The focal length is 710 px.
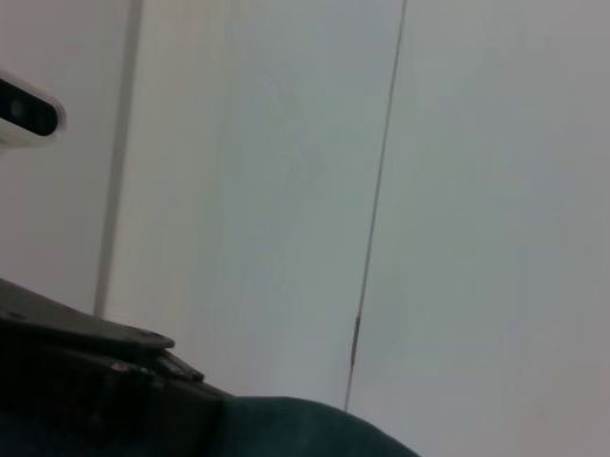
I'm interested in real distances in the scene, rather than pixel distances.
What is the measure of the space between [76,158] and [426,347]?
0.820m

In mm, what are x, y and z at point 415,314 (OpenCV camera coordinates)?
(87, 68, 556)

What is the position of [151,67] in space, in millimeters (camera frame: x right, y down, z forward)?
(-228, -241, 1076)

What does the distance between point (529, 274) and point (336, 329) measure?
225mm

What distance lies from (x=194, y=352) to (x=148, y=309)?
0.543 feet

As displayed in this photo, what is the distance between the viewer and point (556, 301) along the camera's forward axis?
447mm

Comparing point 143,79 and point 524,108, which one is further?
point 143,79

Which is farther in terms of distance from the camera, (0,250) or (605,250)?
(0,250)

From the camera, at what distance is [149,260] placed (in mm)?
1047

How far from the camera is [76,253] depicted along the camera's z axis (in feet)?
4.010

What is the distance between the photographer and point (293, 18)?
73.7cm

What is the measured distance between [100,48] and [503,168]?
0.858 metres

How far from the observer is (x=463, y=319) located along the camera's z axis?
0.513 metres

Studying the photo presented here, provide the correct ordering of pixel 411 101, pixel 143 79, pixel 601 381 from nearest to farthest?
pixel 601 381, pixel 411 101, pixel 143 79

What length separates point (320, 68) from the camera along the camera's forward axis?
2.262 ft

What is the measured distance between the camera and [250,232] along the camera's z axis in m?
0.794

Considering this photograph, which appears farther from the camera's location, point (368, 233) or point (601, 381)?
point (368, 233)

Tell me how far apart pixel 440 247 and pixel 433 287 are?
31mm

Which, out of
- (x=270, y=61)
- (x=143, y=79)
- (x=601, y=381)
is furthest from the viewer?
(x=143, y=79)

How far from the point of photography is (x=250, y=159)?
803 millimetres

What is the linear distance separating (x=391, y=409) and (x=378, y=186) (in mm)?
186

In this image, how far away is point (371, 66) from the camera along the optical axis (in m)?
0.622

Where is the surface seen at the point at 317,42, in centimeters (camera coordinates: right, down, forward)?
(1.2, -18.2, 69.8)
